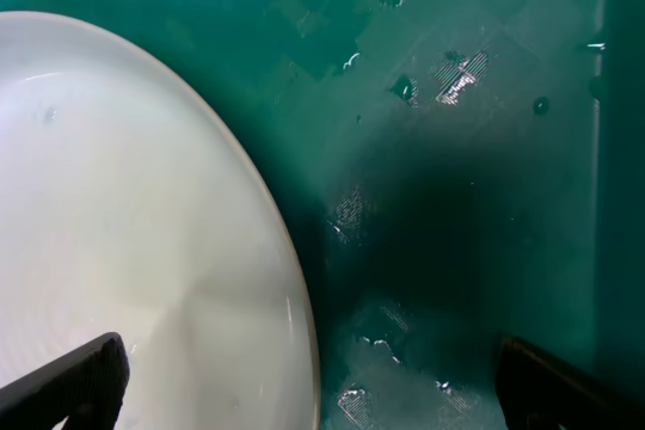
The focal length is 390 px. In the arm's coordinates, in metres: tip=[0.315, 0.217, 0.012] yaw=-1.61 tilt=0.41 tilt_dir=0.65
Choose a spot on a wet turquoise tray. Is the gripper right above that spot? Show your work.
Wet turquoise tray: pixel (428, 171)
Spot straight below the gripper: (323, 332)
Offset right in the picture ≈ 0.026 m
Offset up in the picture ≈ 0.045 m
Picture right, in the arm's axes = (cos(yaw), sin(yaw)) = (cos(-1.61), sin(-1.61)) = (-0.039, -0.999)
Picture up, in the arm's axes = (-sin(yaw), cos(yaw)) = (0.999, -0.039)
Move = offset right · picture right + offset up · picture up = 0.026 · (-0.039, -0.999) + 0.045 · (0.999, -0.039) = (0.044, -0.028) m
New position = tip + move = (0.315, 0.217) + (0.044, -0.028) = (0.359, 0.189) m
Distance to move = √(0.044² + (-0.028)²) = 0.052 m
Lined up (within 0.02 m)? 0.052 ≥ 0.02, so no
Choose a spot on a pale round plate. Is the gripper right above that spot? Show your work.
Pale round plate: pixel (110, 232)
Spot straight below the gripper: (323, 332)
Offset right in the picture ≈ -0.067 m
Offset up in the picture ≈ 0.025 m
Picture right, in the arm's axes = (cos(yaw), sin(yaw)) = (cos(-1.61), sin(-1.61)) = (-0.039, -0.999)
Picture up, in the arm's axes = (-sin(yaw), cos(yaw)) = (0.999, -0.039)
Move = offset right · picture right + offset up · picture up = -0.067 · (-0.039, -0.999) + 0.025 · (0.999, -0.039) = (0.028, 0.066) m
New position = tip + move = (0.315, 0.217) + (0.028, 0.066) = (0.343, 0.283) m
Distance to move = √(0.028² + 0.066²) = 0.072 m
Lined up (within 0.02 m)? 0.072 ≥ 0.02, so no
